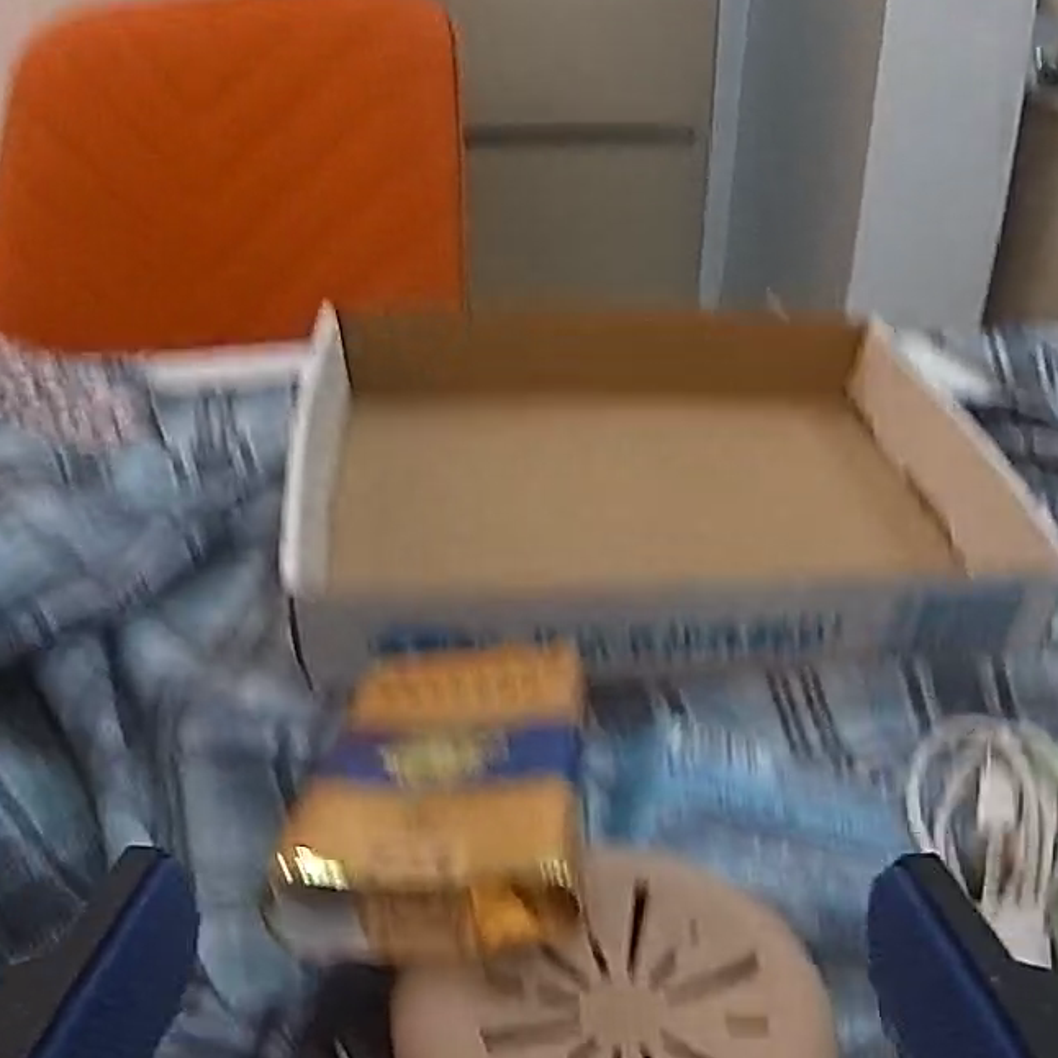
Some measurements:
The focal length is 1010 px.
Turn this picture through a full turn: is the orange chair at pixel (226,154) then on the right or left of it?
(A) right
(B) left
B
Imagine looking back at the camera from the far side of the scene. Would the round beige disc at pixel (619,1055) be on your right or left compared to the gold-and-blue packet at pixel (447,809)?
(A) left
(B) right
A
If I poke the left side of the round beige disc at pixel (619,1055), as seen in the image, does it move closer to the orange chair at pixel (226,154)?
(A) no
(B) yes
A
Suppose the image is rotated 180 degrees. Which of the orange chair at pixel (226,154) or the round beige disc at pixel (619,1055) would end up nearer the bottom edge?
(A) the round beige disc
(B) the orange chair
B
Suppose a depth sensor's output is colored so far things are bright and near things are dark. Which of the round beige disc at pixel (619,1055) or the orange chair at pixel (226,154) shows up darker?
(A) the round beige disc
(B) the orange chair
A
After exchanging the positions of the orange chair at pixel (226,154) and the gold-and-blue packet at pixel (447,809), would the camera see the gold-and-blue packet at pixel (447,809) as the more distant of the two?
(A) no
(B) yes
B
